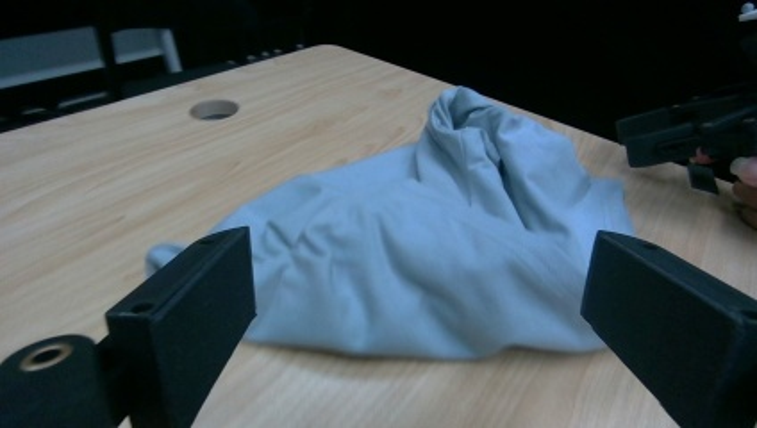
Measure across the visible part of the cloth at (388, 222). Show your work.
Actual size ≈ 29.4 cm
Opposite edges: (220, 222), (631, 222)
Size in the image = 631 - 220 = 411 px
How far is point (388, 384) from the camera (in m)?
0.191
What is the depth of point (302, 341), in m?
0.197
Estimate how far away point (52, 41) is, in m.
1.292
